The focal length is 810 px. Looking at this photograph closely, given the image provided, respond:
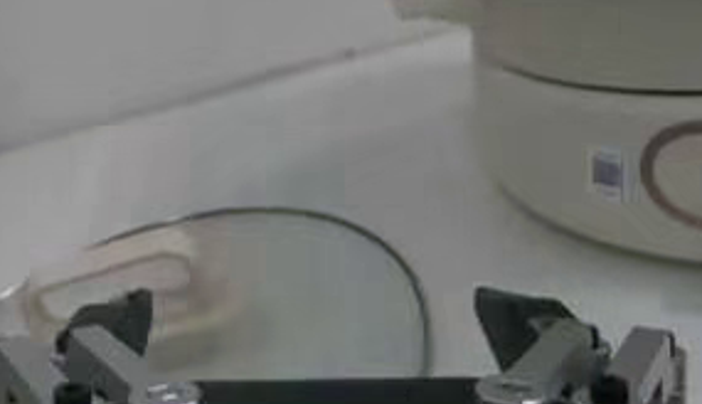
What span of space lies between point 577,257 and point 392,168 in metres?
0.156

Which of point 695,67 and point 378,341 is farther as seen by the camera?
point 378,341

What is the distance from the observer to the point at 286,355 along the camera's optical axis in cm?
39.2

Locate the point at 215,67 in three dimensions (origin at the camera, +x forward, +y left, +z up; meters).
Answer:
(0.732, 0.126, 0.124)

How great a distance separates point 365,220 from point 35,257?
0.229 m

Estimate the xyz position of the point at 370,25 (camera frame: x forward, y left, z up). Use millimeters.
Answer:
(732, -17, 161)

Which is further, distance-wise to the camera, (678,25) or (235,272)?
(235,272)

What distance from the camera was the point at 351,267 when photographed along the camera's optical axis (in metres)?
0.443

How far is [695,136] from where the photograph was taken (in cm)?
34.0

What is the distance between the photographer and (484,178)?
0.496 meters

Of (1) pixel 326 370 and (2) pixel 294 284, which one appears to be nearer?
(1) pixel 326 370

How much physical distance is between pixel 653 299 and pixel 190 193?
1.044 feet

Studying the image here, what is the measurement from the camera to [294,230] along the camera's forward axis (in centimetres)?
48.9

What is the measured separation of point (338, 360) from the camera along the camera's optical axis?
38.0cm

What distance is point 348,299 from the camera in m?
0.419

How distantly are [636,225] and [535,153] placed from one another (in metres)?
0.057

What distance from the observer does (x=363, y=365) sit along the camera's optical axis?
0.372m

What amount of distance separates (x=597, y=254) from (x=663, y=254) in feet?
0.121

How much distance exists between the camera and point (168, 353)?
1.339ft

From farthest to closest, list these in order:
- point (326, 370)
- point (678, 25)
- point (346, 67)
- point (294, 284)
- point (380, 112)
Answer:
point (346, 67)
point (380, 112)
point (294, 284)
point (326, 370)
point (678, 25)

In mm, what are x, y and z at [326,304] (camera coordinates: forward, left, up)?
(419, 14, -51)

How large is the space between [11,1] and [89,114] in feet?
0.410

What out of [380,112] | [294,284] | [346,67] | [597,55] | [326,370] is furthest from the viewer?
[346,67]
